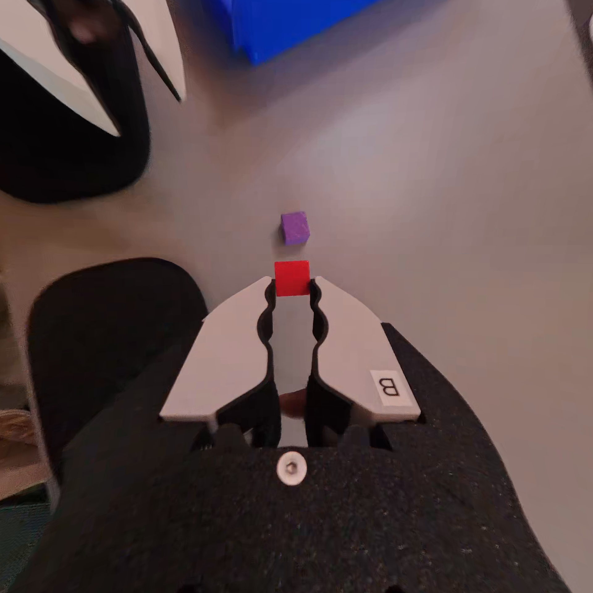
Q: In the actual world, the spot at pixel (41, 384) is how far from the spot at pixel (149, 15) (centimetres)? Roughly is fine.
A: roughly 23 cm
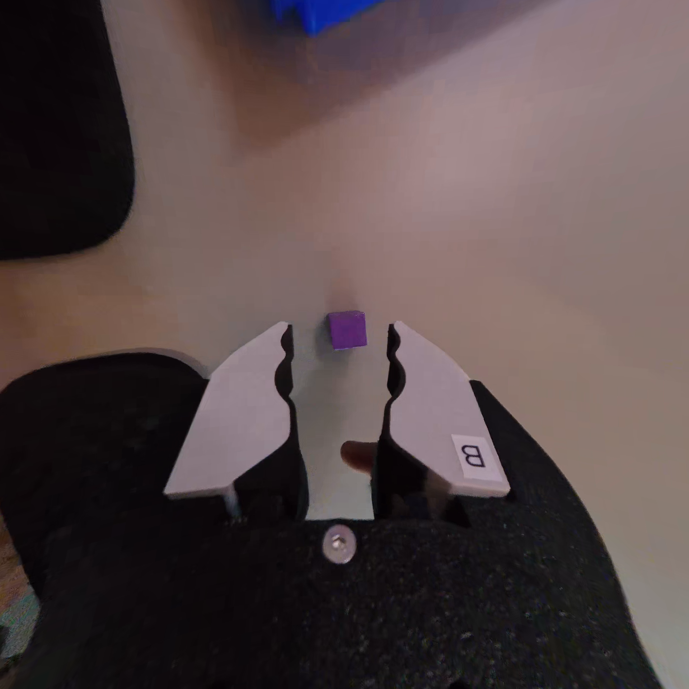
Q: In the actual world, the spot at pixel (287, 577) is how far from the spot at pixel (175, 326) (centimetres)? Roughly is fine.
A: roughly 17 cm
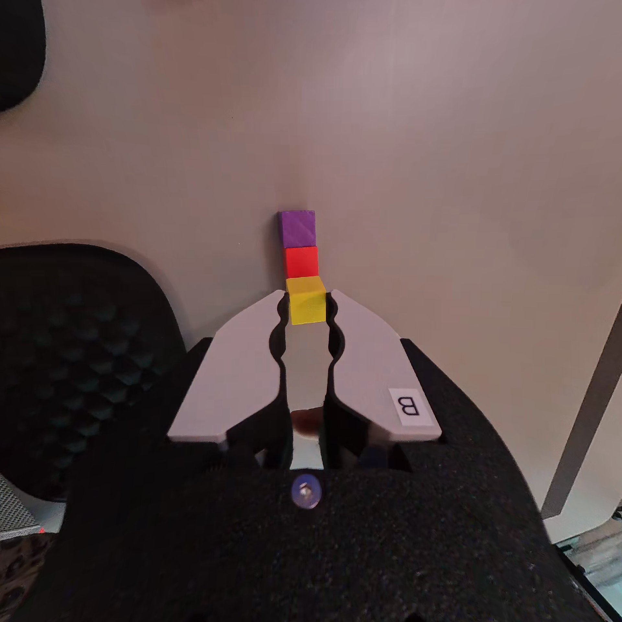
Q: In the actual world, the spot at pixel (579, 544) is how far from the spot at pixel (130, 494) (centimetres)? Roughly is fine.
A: roughly 391 cm
